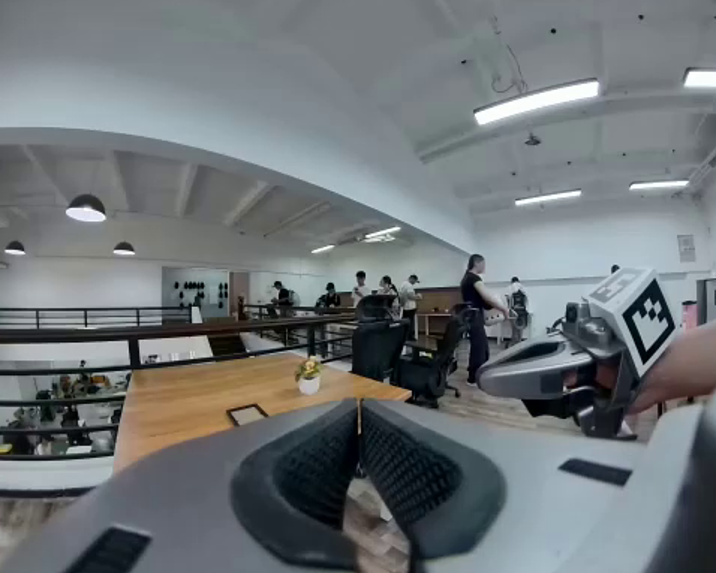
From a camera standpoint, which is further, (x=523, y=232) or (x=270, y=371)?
(x=523, y=232)

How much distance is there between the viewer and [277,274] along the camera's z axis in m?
5.710

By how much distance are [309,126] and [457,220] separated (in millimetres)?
3490

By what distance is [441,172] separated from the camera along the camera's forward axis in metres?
3.743

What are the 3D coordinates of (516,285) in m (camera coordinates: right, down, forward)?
(3.416, -0.045, 4.330)

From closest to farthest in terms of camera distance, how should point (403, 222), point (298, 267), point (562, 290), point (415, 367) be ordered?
point (415, 367) → point (403, 222) → point (562, 290) → point (298, 267)

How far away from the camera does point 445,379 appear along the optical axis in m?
1.769

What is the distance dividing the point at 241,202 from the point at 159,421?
5.277m

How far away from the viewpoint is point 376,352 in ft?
4.333

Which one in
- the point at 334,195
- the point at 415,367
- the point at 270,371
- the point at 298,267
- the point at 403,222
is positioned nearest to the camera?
the point at 270,371

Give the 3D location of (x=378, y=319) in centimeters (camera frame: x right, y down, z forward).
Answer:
(12.3, 20.0, 135.7)

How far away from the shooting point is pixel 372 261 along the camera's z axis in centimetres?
609.9

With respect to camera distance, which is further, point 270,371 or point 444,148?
point 444,148

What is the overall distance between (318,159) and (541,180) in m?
4.335

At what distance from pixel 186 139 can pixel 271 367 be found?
156.4 centimetres

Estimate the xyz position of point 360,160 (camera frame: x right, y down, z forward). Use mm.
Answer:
(28, -1420, 2363)

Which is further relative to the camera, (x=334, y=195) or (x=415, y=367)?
(x=334, y=195)

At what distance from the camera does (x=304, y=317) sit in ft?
5.974

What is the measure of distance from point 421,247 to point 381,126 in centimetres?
357.1

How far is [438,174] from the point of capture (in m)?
3.779

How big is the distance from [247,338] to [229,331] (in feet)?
15.714

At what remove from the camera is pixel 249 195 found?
4.452m

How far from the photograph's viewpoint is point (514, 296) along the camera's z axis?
4285mm
